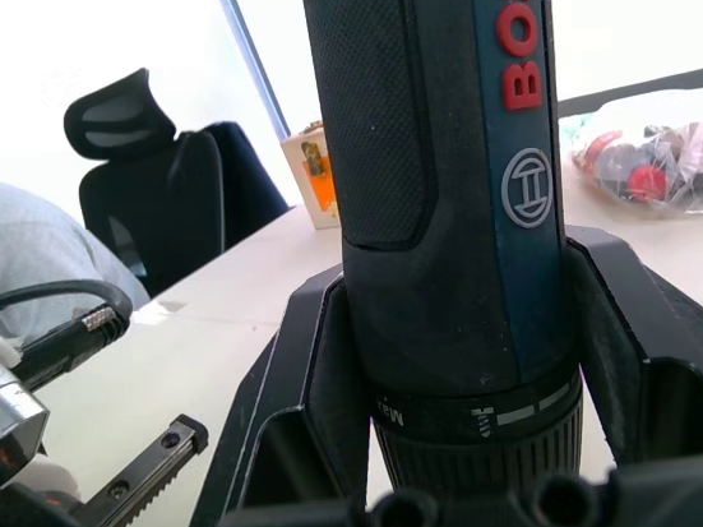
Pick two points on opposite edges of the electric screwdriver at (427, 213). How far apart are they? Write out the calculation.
Real size ≈ 3.2 cm
Edge pixels: (341, 224), (561, 198)
Size in the image = sqrt((561 - 341)^2 + (224 - 198)^2) = 222 px
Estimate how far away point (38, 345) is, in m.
0.130
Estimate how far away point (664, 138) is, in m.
0.414
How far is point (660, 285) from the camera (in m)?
0.069
